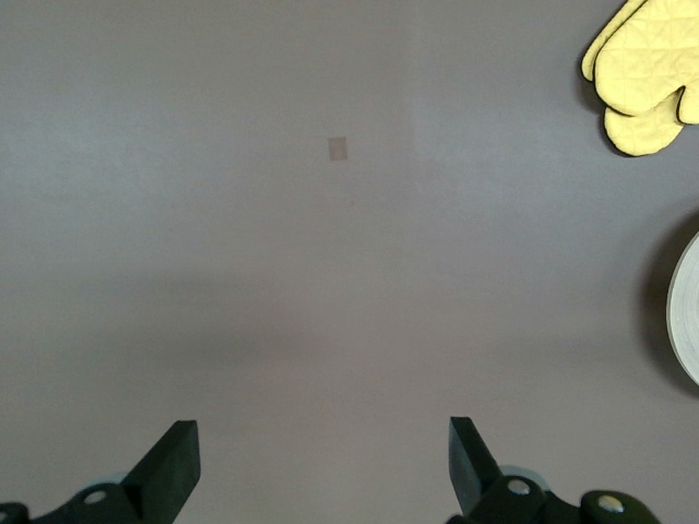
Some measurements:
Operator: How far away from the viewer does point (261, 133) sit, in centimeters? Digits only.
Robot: 55.3
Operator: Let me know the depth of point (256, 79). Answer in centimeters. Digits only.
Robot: 54.5
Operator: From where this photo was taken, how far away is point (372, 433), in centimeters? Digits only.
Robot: 60.8
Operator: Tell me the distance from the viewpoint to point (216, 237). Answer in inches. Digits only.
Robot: 22.5
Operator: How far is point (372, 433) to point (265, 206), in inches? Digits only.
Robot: 14.0
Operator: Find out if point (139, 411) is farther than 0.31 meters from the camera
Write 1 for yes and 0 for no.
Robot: 1
